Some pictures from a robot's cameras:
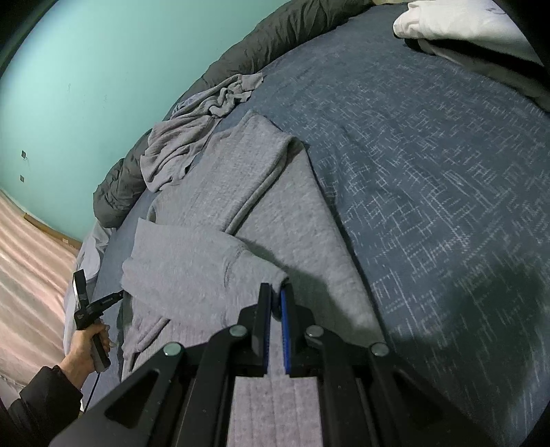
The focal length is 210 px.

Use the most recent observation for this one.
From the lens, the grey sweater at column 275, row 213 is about eight inches away.
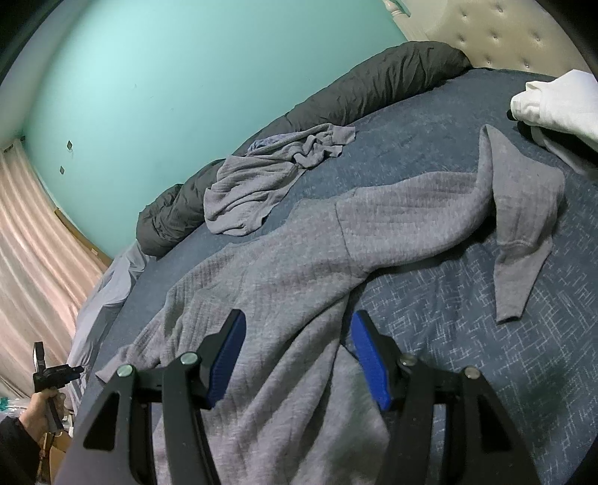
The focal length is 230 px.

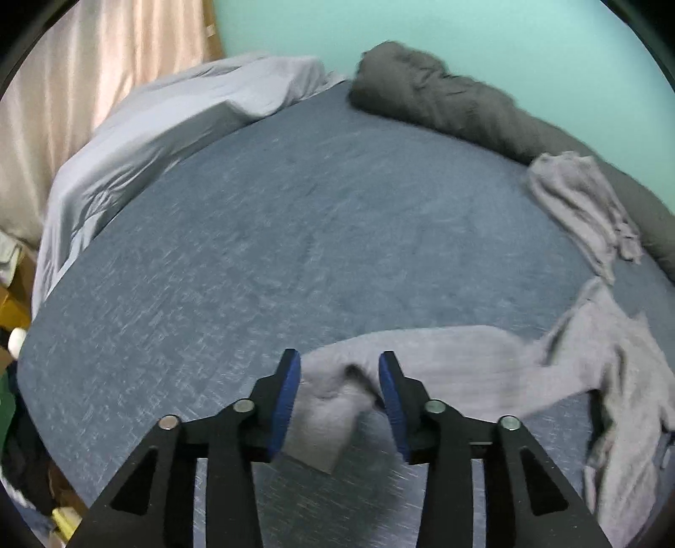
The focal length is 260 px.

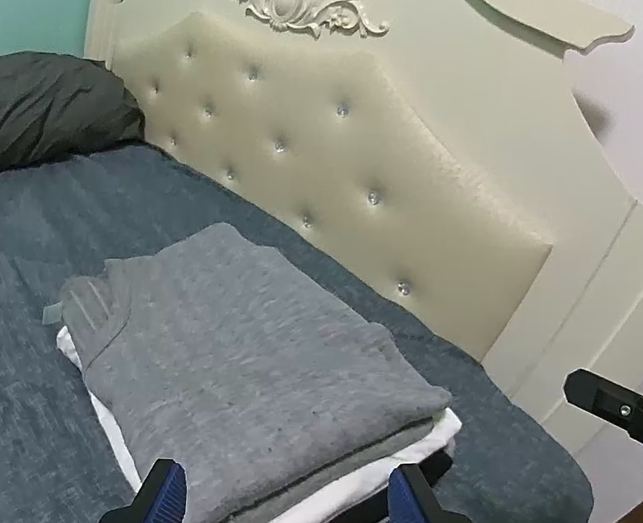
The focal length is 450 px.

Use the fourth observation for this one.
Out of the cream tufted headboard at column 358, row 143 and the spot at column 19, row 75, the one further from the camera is the spot at column 19, row 75.
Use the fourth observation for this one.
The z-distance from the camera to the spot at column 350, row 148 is twenty-five inches.
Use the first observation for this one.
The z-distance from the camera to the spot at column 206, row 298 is seven inches.
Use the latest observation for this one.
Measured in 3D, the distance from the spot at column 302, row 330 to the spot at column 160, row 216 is eighteen inches.
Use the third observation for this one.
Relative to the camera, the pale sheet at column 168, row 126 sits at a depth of fourteen inches.
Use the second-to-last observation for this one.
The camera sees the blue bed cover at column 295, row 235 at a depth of eleven inches.
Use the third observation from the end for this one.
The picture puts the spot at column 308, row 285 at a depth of eleven inches.
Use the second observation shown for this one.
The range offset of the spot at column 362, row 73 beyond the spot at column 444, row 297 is seventeen inches.
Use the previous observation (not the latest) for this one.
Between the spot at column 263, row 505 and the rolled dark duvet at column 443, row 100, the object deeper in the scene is the rolled dark duvet at column 443, row 100.
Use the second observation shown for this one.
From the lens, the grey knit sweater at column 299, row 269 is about eleven inches away.
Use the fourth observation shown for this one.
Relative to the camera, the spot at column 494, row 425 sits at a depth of nineteen inches.
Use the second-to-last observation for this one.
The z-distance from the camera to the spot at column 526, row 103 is twenty-three inches.
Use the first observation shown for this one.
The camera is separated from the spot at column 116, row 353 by thirteen inches.
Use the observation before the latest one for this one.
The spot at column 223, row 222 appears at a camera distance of twelve inches.
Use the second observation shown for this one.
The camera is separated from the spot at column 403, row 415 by two inches.
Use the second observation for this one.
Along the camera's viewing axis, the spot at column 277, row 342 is nine inches out.
